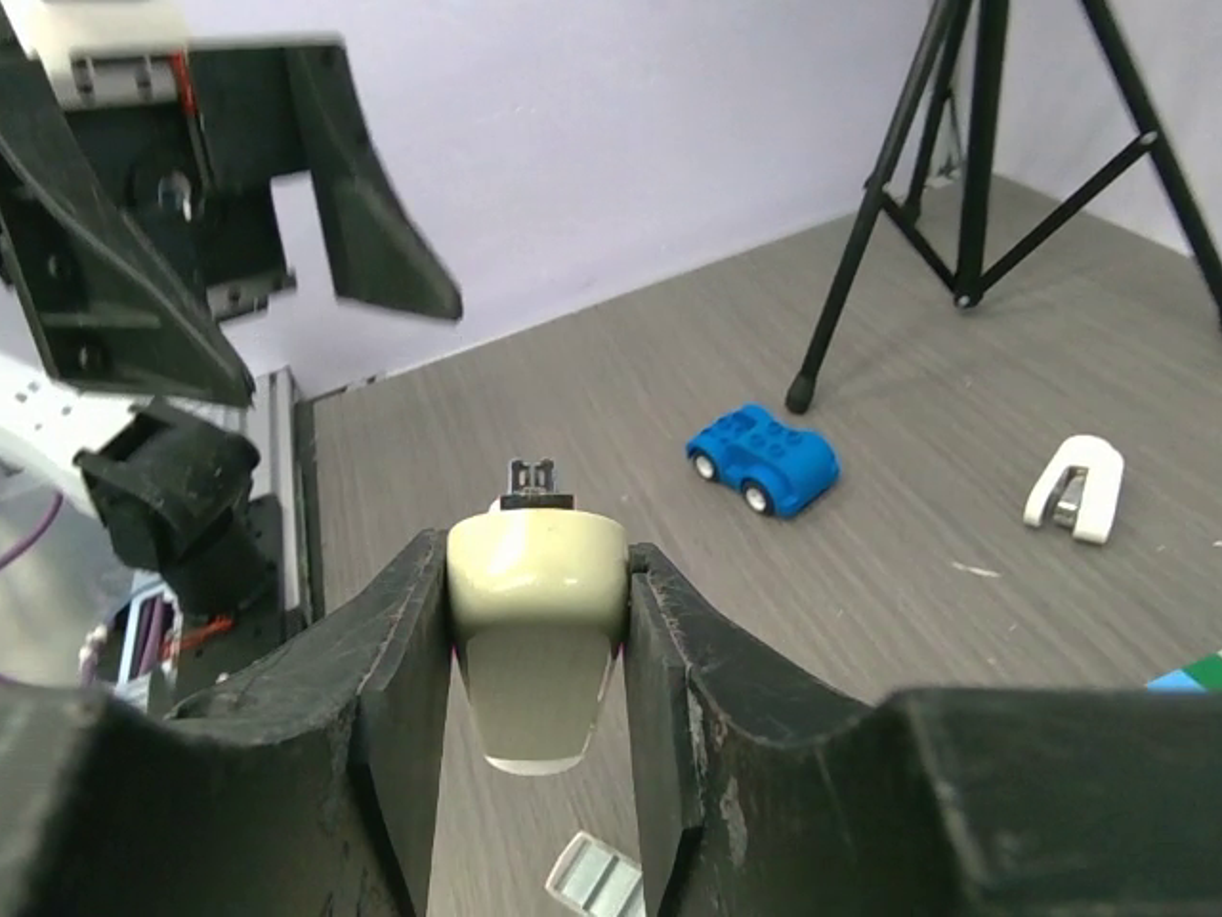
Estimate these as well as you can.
Give your best guess for how wide the blue toy car is. In metres, please. Reply in plain English. roughly 0.051 m
The blue toy car at (x=774, y=459) from the stapler at (x=1077, y=486), distance, in metres? Reply in plain English. Approximately 0.169 m.
Could you estimate how far the blue toy car is from the camera, in metres? Reply in plain English. Depth: 0.512 m.
